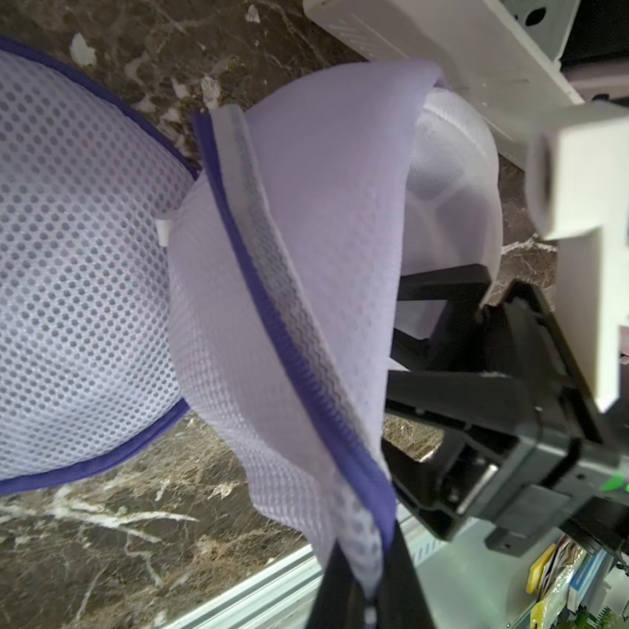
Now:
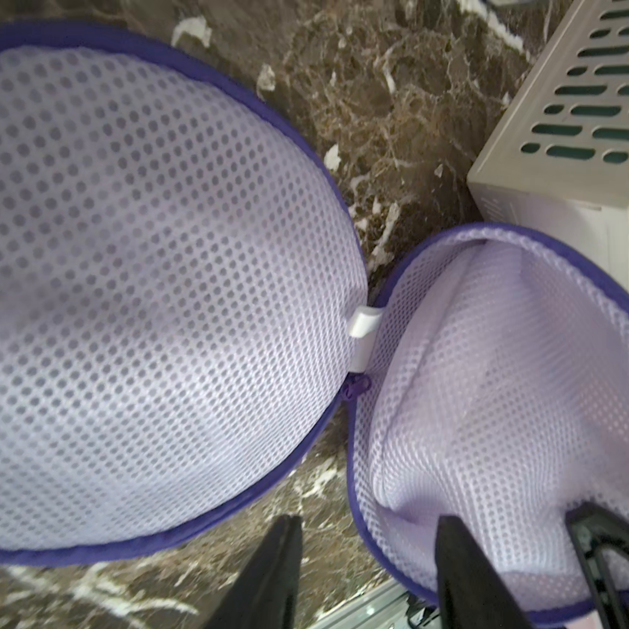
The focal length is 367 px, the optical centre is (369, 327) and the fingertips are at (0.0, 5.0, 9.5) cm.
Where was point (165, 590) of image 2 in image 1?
[147, 505]
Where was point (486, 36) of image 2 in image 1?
out of view
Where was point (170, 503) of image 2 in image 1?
[84, 431]
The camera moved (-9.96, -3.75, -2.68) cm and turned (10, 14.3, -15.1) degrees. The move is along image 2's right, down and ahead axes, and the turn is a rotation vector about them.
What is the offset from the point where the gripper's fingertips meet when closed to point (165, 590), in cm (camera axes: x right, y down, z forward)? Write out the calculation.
Match in image 1: (147, 505)
Lens distortion: small
Without the rotation = (147, 505) rotated by (-10, -14.3, 15.1) degrees = (-111, 545)
Disparity in x = -111 − 165 = -276 px
Pixels from centre = -111 − 369 = -480 px
Depth = (focal length × move right − pixels from centre × move ahead) / disparity = (367 × (-9.96) − (-480) × (-2.68)) / (-276) = (-3655.32 − 1286.4) / (-276) = -4941.72 / (-276) = 17.9 cm
Right of the camera ≈ -10.0 cm
Down from the camera ≈ 12.1 cm
Offset = (right, down, depth) − fingertips = (-10.0, 12.1, 17.9) − (0.0, 5.0, 9.5) = (-10.0, 7.1, 8.4) cm
Between the fingers? no
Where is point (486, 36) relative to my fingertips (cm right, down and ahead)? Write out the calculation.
Match in image 1: out of view, so can't triangulate
Depth by eye ≈ 18.6 cm
Right of the camera ≈ 5.9 cm
Down from the camera ≈ -13.8 cm
Offset = (right, down, depth) − fingertips = (5.9, -13.8, 18.6) − (0.0, 5.0, 9.5) = (5.9, -18.8, 9.1) cm
Between the fingers? no
